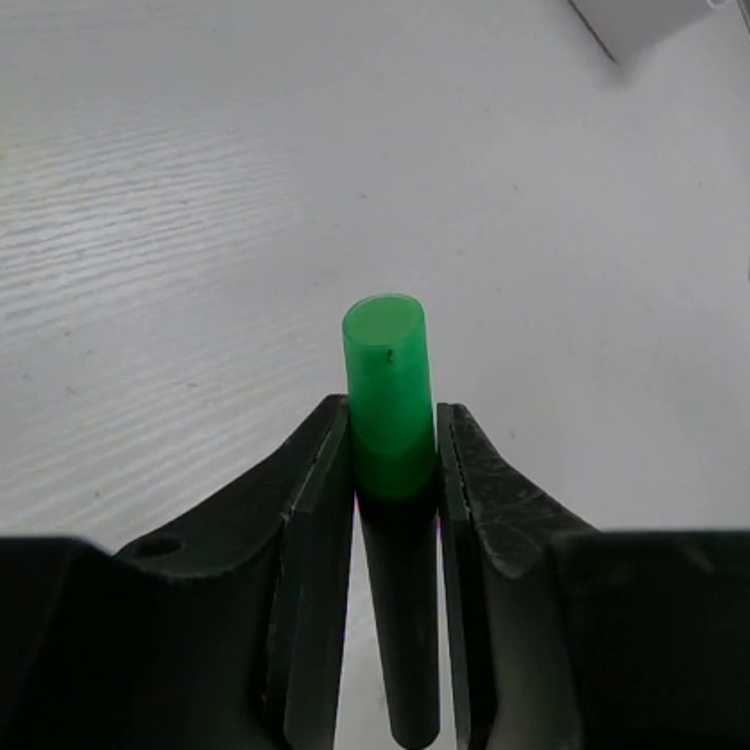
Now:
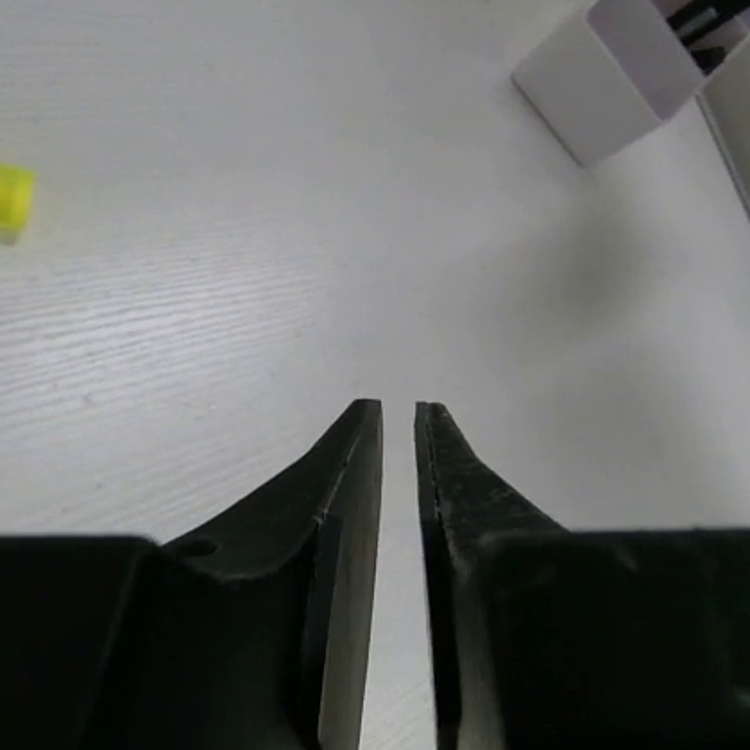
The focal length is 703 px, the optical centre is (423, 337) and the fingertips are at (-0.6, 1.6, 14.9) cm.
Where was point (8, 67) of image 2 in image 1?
out of view
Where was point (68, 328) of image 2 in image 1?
[37, 302]
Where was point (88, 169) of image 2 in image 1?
[40, 89]
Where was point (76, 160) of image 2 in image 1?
[23, 78]
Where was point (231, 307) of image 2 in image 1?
[236, 259]
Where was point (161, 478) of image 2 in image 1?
[169, 477]
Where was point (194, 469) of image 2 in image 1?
[206, 463]
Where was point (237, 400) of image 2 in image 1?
[250, 374]
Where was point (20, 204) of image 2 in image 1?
out of view
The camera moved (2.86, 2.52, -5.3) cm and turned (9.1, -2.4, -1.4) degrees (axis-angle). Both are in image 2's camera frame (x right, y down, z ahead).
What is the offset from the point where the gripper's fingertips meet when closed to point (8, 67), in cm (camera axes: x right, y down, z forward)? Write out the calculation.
Match in image 1: out of view, so can't triangulate
Estimated depth: about 29.4 cm
Right of the camera: about -17.6 cm
Down from the camera: about -11.5 cm
From the fingertips = (right, down, depth) - fingertips = (-17.6, -11.5, 29.4) - (-0.6, 1.6, 14.9) = (-17.0, -13.1, 14.5) cm
Would closing now pinch that exact spot? no
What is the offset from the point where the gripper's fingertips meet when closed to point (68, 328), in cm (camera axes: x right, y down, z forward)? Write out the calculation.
Match in image 1: (37, 302)
Lens distortion: small
Corrected for the turn = (37, 302) rotated by (-9.1, 2.4, 1.4) degrees = (73, 405)
Shift in y = 405 - 328 = 77 px
Pixels from centre = 405 - 337 = 68 px
Depth = (focal length * move down - pixels from centre * move ahead) / shift = (703 * 2.52 - 68 * (-5.3)) / 77 = (1771.56 - (-360.4)) / 77 = 2131.96 / 77 = 27.7 cm
Right of the camera = (x - centre x) * depth / focal length = (68 - 423) * 27.7 / 703 = -14.0 cm
Down from the camera = (y - centre y) * depth / focal length = (328 - 337) * 27.7 / 703 = -0.4 cm
From the fingertips = (right, down, depth) - fingertips = (-14.0, -0.4, 27.7) - (-0.6, 1.6, 14.9) = (-13.4, -2.0, 12.8) cm
Would closing now pinch that exact spot? no
